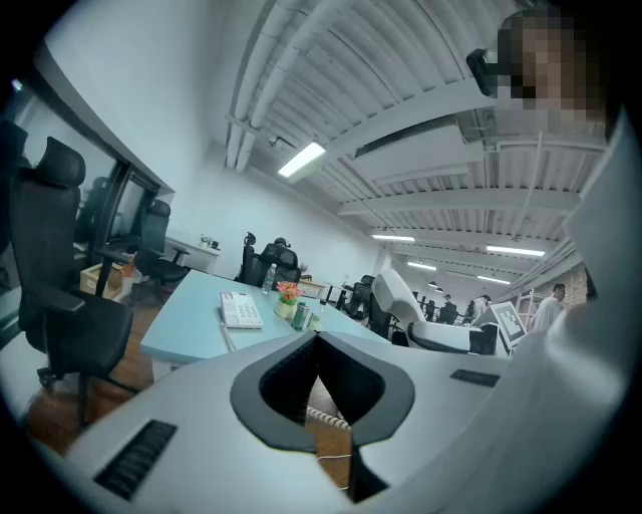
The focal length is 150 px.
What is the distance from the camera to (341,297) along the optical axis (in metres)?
3.781

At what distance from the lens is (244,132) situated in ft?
5.956

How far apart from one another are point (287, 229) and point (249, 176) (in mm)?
1548

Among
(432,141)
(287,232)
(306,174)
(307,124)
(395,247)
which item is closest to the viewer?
(432,141)

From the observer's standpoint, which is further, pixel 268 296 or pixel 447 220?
pixel 447 220

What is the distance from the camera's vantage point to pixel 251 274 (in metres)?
1.173

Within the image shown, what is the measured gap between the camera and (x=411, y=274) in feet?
16.679

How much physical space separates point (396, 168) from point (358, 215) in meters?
2.912

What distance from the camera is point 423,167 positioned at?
170.7 cm

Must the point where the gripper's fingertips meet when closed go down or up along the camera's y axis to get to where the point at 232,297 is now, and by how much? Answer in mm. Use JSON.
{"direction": "down", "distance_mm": 141}

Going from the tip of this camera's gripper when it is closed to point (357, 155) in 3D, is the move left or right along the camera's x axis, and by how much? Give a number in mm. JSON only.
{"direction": "right", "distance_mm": 579}

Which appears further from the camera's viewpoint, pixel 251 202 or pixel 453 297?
pixel 453 297

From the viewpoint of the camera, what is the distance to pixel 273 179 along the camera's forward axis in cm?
330.2

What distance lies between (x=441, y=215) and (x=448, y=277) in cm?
247.0

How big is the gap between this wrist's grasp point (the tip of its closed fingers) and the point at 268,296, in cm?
105.1

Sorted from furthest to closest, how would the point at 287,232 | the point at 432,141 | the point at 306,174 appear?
the point at 287,232 → the point at 306,174 → the point at 432,141

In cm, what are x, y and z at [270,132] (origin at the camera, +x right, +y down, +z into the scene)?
(-88.0, -223.0, 220.2)

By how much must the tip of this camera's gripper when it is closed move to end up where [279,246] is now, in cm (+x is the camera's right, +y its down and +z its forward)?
(-36.4, -13.9, 121.1)

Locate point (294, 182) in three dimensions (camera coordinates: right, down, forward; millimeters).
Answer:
(-604, -1789, 3426)

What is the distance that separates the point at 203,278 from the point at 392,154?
2.482 metres

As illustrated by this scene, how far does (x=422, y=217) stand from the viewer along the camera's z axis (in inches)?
138.36

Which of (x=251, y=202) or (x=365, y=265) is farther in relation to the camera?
(x=365, y=265)

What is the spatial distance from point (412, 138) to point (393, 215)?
2881mm

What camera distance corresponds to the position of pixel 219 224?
2.820 metres

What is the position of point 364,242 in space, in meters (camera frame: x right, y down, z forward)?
(1.650, -0.499, 5.389)

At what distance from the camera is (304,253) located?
4.046 meters

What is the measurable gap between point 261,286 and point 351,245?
4158mm
